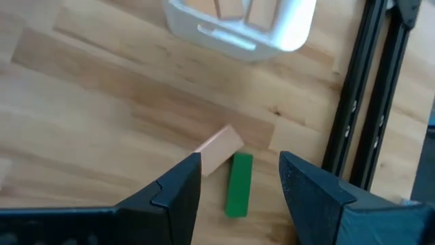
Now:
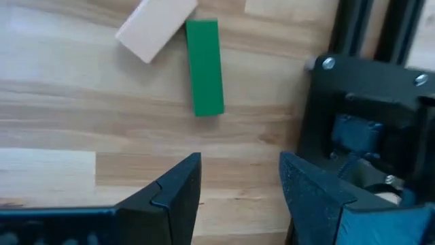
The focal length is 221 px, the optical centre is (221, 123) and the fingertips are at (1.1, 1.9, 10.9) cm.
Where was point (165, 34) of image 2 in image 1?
[220, 158]
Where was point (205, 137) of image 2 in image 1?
[231, 231]
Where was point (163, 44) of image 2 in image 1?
[218, 165]
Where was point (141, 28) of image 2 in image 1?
[207, 154]
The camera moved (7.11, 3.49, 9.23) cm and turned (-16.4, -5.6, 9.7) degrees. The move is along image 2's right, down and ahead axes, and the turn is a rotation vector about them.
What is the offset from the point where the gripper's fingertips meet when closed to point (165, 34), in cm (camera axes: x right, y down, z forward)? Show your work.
Same point in image 1: (220, 158)
Lens distortion: small
Without the rotation = (220, 158) rotated by (16.4, 5.6, -9.7) degrees = (242, 92)
Parallax in x = 242 - 165 = 77 px
Pixels from centre = 242 - 221 = 21 px
Depth = (focal length * move right - pixels from centre * move ahead) / parallax = (221 * 7.11 - 21 * 9.23) / 77 = (1571.31 - 193.83) / 77 = 1377.48 / 77 = 17.9 cm
Right of the camera = (x - centre x) * depth / focal length = (165 - 221) * 17.9 / 221 = -4.5 cm
Down from the camera = (y - centre y) * depth / focal length = (34 - 123) * 17.9 / 221 = -7.2 cm
Offset = (right, down, depth) - fingertips = (-4.5, -7.2, 17.9) - (1.1, 1.9, 10.9) = (-5.6, -9.1, 7.0) cm
Would closing now pinch that exact spot? no
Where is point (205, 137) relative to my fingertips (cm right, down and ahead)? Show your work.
Same point in image 1: (231, 231)
Lens distortion: small
Without the rotation = (231, 231) rotated by (16.4, 5.6, -9.7) degrees = (263, 157)
Parallax in x = 263 - 205 = 58 px
Pixels from centre = 263 - 221 = 42 px
Depth = (focal length * move right - pixels from centre * move ahead) / parallax = (221 * 7.11 - 42 * 9.23) / 58 = (1571.31 - 387.66) / 58 = 1183.65 / 58 = 20.4 cm
Right of the camera = (x - centre x) * depth / focal length = (205 - 221) * 20.4 / 221 = -1.5 cm
Down from the camera = (y - centre y) * depth / focal length = (137 - 123) * 20.4 / 221 = 1.3 cm
Offset = (right, down, depth) - fingertips = (-1.5, 1.3, 20.4) - (1.1, 1.9, 10.9) = (-2.6, -0.6, 9.5) cm
Would closing now pinch that exact spot? no
